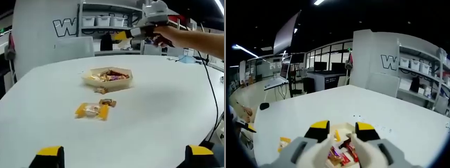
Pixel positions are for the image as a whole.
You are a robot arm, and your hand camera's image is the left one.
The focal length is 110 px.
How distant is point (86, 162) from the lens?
134mm

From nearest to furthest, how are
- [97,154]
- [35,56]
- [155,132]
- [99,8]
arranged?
[97,154], [155,132], [35,56], [99,8]

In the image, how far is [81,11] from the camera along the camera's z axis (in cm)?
175.4

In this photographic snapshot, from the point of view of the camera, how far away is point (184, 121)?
0.209 meters

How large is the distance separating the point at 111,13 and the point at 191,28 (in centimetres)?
340.2

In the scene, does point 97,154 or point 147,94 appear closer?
point 97,154

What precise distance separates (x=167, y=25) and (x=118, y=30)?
2.570 metres

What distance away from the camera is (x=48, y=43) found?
6.996ft

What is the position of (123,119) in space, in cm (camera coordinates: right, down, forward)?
(2.4, 7.8, 23.2)

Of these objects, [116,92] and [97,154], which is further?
[116,92]

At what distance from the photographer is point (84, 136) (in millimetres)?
187

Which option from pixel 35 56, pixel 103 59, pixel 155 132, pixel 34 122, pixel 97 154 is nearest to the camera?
pixel 97 154

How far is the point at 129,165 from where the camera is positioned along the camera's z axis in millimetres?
129

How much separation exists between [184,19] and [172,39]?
4848 mm

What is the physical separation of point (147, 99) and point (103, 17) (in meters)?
2.281

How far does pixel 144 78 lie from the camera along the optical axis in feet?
1.606

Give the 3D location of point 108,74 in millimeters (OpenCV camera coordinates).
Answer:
(-17, -41, 476)

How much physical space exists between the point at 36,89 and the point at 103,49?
2324 mm

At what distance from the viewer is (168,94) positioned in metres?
0.341

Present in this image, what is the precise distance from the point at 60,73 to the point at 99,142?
53.9cm

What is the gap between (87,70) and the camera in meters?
0.642

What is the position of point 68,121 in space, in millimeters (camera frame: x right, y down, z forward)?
(-100, 81, 225)

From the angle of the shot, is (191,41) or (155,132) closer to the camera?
(155,132)
